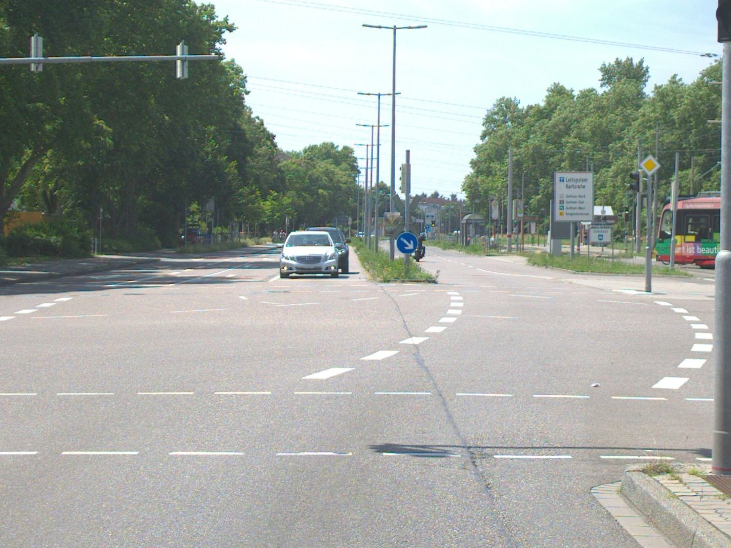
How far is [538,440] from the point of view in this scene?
1300 cm

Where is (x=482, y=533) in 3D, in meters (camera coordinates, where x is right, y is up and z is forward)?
(0.58, -1.28, 9.05)

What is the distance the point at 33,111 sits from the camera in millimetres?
65243

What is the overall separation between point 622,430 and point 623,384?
14.0ft

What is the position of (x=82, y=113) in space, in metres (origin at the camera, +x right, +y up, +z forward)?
(-11.21, 6.30, 72.22)

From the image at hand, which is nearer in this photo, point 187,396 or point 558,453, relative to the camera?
point 558,453

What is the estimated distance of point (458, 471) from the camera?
11.3 m

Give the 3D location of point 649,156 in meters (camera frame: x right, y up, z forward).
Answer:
(7.29, 3.01, 46.76)

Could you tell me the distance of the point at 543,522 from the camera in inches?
370

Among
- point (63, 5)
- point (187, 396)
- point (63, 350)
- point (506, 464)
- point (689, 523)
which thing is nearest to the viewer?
point (689, 523)

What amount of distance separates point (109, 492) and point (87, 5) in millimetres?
43811

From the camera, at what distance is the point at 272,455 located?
39.7 ft

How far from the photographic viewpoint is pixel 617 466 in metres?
11.7

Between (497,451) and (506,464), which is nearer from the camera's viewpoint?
(506,464)

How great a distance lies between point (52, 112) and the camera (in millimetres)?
67509

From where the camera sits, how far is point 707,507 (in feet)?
29.9

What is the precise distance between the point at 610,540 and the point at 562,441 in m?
4.09

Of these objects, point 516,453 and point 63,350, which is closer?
point 516,453

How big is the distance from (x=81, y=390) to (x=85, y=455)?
4640 millimetres

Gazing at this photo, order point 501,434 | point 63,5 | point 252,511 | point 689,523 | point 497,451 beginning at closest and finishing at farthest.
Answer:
point 689,523
point 252,511
point 497,451
point 501,434
point 63,5

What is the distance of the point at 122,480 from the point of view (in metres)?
10.7

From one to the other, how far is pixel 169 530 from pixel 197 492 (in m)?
1.15

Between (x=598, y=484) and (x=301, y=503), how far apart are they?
1963 millimetres
